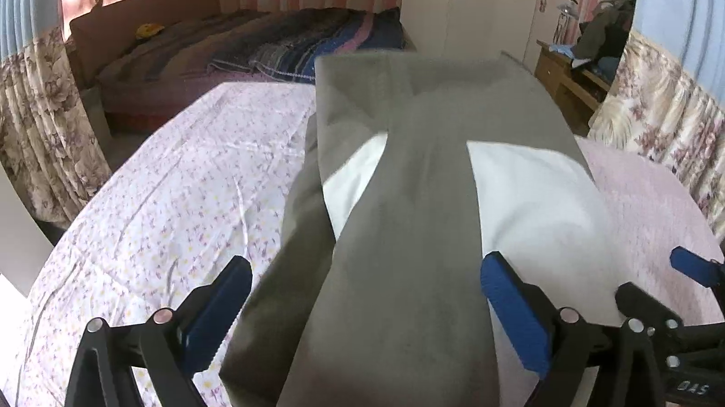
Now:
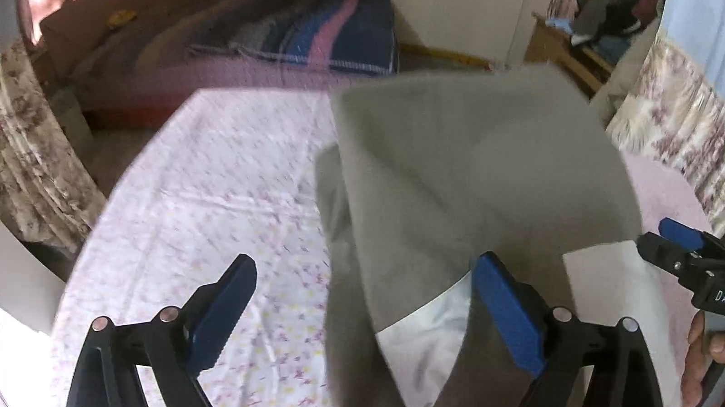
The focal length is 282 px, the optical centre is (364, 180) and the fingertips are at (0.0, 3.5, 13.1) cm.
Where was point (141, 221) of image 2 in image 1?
[165, 157]
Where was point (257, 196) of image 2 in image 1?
[259, 142]
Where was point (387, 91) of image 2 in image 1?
[355, 60]
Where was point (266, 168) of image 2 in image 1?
[270, 127]
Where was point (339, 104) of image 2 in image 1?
[319, 68]
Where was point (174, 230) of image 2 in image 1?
[192, 161]
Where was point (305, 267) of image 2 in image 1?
[287, 184]
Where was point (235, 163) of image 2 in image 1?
[246, 124]
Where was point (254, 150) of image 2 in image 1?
[262, 117]
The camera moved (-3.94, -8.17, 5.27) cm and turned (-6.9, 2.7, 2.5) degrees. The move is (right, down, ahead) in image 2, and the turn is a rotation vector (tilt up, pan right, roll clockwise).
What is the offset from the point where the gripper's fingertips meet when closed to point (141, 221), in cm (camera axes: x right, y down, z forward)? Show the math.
In image 1: (165, 157)
Lens distortion: too large to triangulate
Depth by eye ≈ 18.9 cm
Right of the camera ≈ -19.6 cm
Down from the camera ≈ 3.6 cm
Offset = (right, down, depth) − fingertips = (-19.6, 3.6, 18.9) − (0.0, 3.5, 13.1) = (-19.6, 0.1, 5.8) cm
If I closed now, would that point be between the fingertips? no
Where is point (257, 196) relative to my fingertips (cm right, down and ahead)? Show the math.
In image 1: (259, 142)
Lens distortion: small
Corrected for the turn = (259, 142) rotated by (6.9, -2.7, -2.5) degrees = (239, 111)
Disparity in y = 111 − 196 = -85 px
Pixels from centre = 111 − 180 = -69 px
Depth = (focal length × move down − pixels from centre × move ahead) ÷ disparity = (282 × (-8.17) − (-69) × 5.27) ÷ (-85) = (-2303.94 − (-363.63)) ÷ (-85) = -1940.31 ÷ (-85) = 22.8 cm
Right of the camera ≈ -9.1 cm
Down from the camera ≈ 1.3 cm
Offset = (right, down, depth) − fingertips = (-9.1, 1.3, 22.8) − (0.0, 3.5, 13.1) = (-9.1, -2.2, 9.7) cm
If I closed now, would that point be between the fingertips? no
